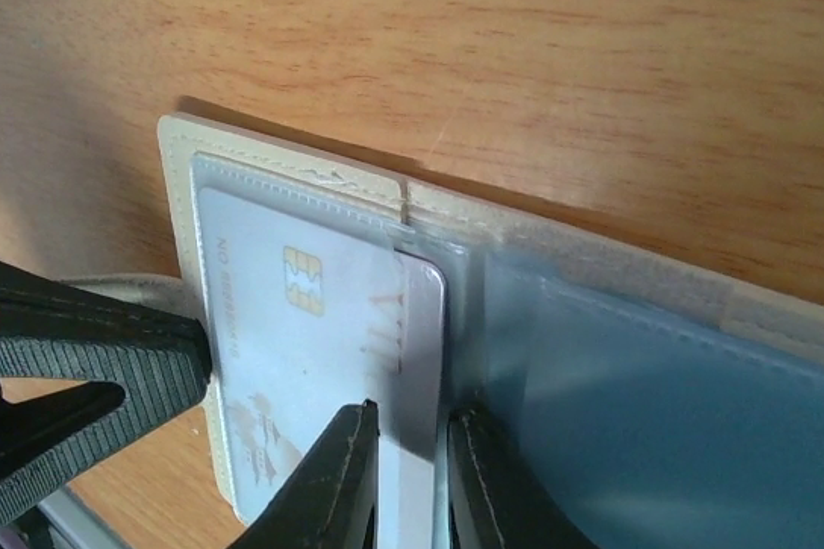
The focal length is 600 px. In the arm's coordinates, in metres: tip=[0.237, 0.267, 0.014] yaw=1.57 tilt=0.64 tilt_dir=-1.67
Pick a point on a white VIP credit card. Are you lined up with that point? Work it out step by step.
White VIP credit card: at (327, 319)
Going straight down, the gripper lands at: (416, 432)
Gap right in the picture ≈ -0.018 m
Gap up in the picture ≈ 0.014 m
Picture right, in the arm's axes = (cos(yaw), sin(yaw)) = (cos(1.57), sin(1.57)) = (0.001, 1.000)
Picture up, in the arm's axes = (-sin(yaw), cos(yaw)) = (-1.000, 0.001)
Move = gap right × picture right + gap up × picture up = -0.018 × (0.001, 1.000) + 0.014 × (-1.000, 0.001) = (-0.014, -0.018) m
Goal = tip + move = (0.237, 0.267) + (-0.014, -0.018) = (0.223, 0.249) m
Distance to move = √((-0.014)² + (-0.018)²) = 0.023 m
Lined up (within 0.02 m)? 0.023 ≥ 0.02, so no
